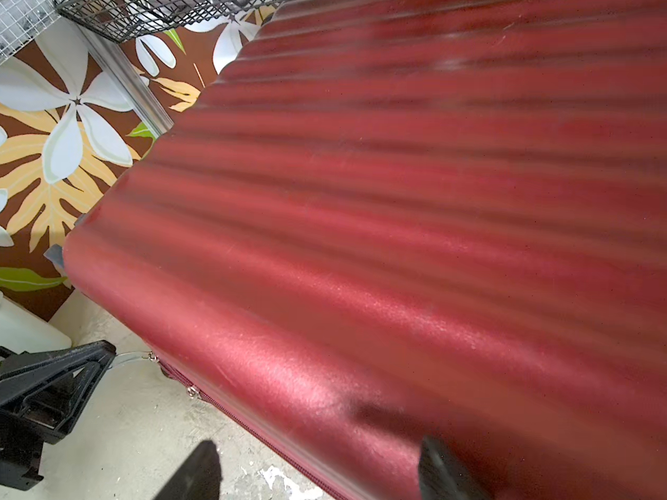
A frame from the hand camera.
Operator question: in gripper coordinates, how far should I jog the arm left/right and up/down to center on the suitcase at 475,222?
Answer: right 5.3 centimeters; up 4.3 centimeters
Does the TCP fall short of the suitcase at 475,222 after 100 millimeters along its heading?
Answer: no
